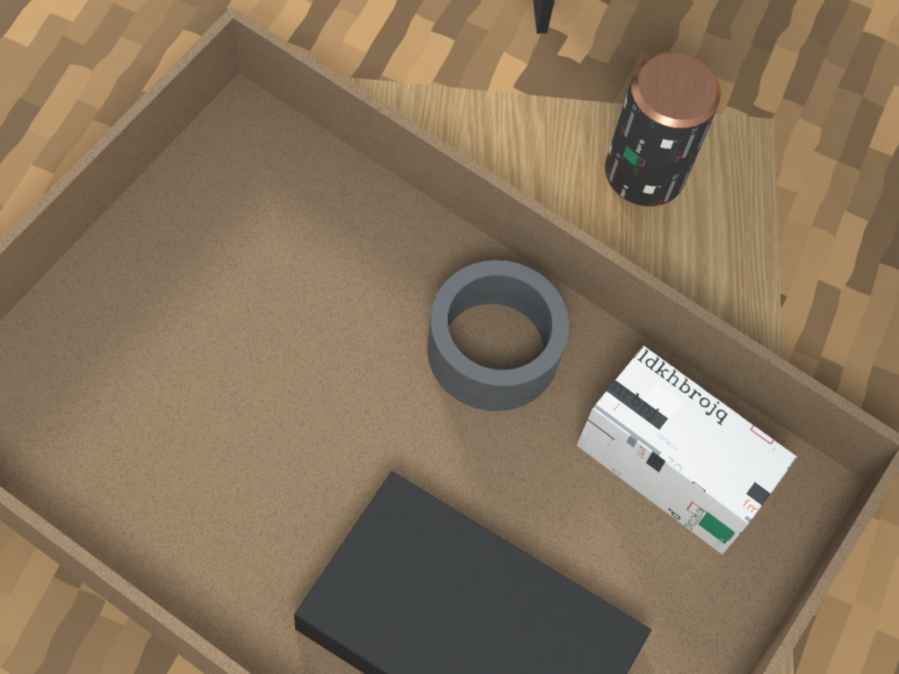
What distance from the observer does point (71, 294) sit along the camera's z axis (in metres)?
1.084

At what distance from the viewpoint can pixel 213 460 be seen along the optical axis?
1038 mm

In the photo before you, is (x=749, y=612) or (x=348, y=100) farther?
(x=348, y=100)

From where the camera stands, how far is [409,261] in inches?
43.96

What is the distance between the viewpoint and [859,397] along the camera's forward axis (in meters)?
1.100

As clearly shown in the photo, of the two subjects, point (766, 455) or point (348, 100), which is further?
point (348, 100)

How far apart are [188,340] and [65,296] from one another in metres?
0.099

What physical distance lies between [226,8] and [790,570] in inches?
25.07

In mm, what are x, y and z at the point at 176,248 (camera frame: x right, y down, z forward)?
(-207, -67, 1106)

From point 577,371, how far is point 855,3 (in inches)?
17.30

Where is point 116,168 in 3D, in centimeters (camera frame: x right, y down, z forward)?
(-24.9, -12.7, 108.9)

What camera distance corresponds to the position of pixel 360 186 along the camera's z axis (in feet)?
3.745

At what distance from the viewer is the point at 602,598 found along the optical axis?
1.016 m

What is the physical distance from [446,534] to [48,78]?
0.501 m

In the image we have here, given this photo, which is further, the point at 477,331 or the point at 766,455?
the point at 477,331

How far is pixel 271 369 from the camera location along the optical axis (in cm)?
107.1

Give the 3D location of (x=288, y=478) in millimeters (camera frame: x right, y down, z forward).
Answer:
(-115, 101, 1036)

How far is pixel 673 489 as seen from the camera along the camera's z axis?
39.67 inches

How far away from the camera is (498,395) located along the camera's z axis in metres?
1.042

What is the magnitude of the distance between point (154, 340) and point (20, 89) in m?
0.250

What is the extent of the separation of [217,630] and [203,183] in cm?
35.2
